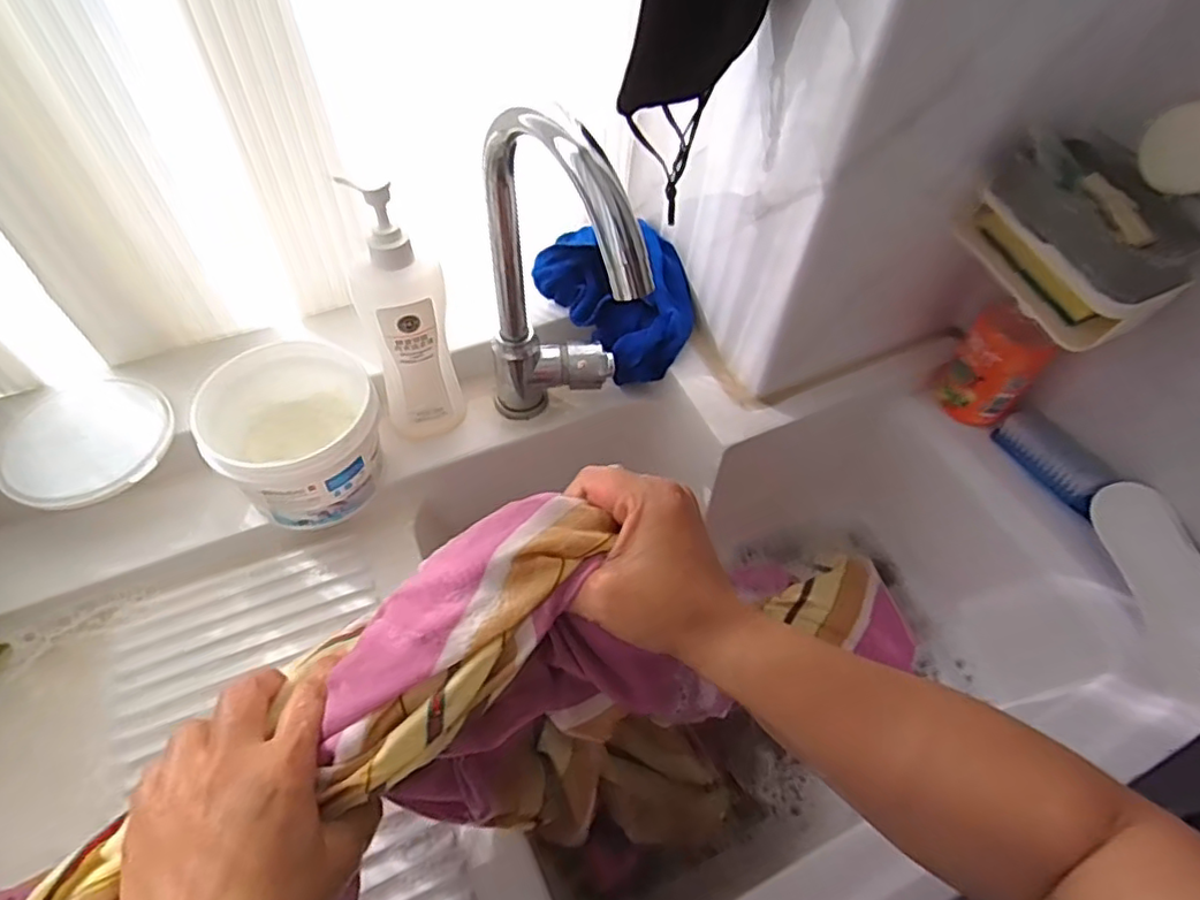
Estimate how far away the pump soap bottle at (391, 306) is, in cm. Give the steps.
Edge pixels: (380, 186), (424, 437)
Physical size ≈ 19.8 cm
Size in pixels = sqrt((424 - 380)^2 + (437 - 186)^2) = 255 px
Focal length ≈ 700 px
Distance = focal length * physical size / size in pixels = 700 * 19.8 / 255 = 54.4 cm
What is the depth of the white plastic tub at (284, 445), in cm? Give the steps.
Edge pixels: (189, 425), (379, 425)
Physical size ≈ 15.1 cm
Size in pixels = 379 - 189 = 190 px
Distance = focal length * physical size / size in pixels = 700 * 15.1 / 190 = 55.6 cm
